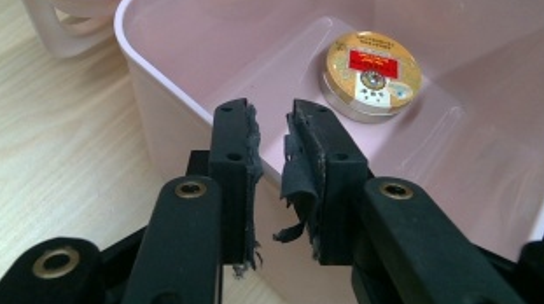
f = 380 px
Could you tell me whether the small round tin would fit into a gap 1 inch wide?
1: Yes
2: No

2: No

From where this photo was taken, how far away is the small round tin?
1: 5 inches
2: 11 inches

2: 11 inches

